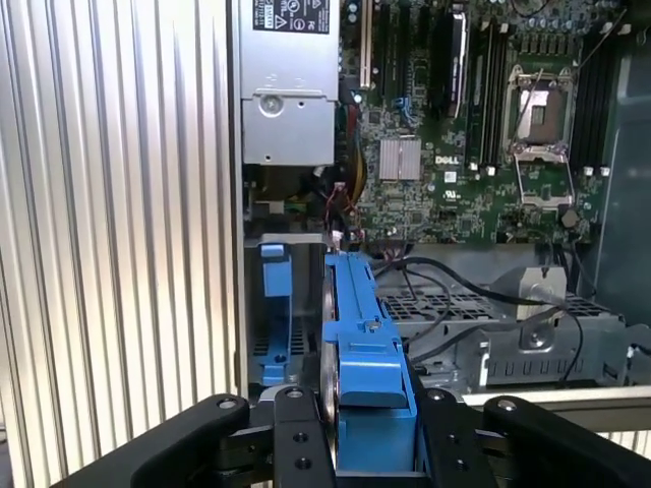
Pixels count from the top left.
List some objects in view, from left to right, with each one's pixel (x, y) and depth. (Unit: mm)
- metal optical drive: [289, 49]; 264 mm
- black cable: [396, 264]; 447 mm
- green motherboard: [467, 189]; 441 mm
- black cable: [545, 315]; 387 mm
- black cable: [559, 258]; 481 mm

